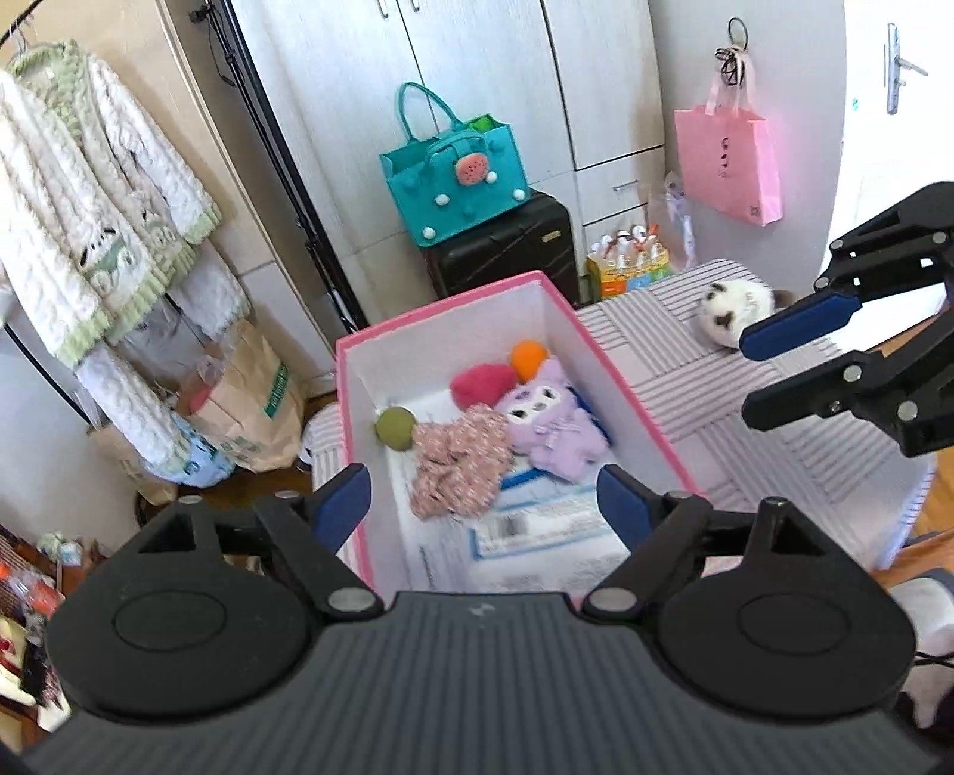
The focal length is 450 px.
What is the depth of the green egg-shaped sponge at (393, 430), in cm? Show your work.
Real span ≈ 4.0 cm
Edges: (391, 447), (398, 406)
Span in the image = √((398 - 391)² + (447 - 406)²) = 42 px
Distance from the camera = focal length · real span / span in the image = 450 · 4.0 / 42 = 42.9 cm
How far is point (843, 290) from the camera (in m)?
0.14
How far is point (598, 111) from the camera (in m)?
1.07
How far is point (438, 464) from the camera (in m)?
0.37
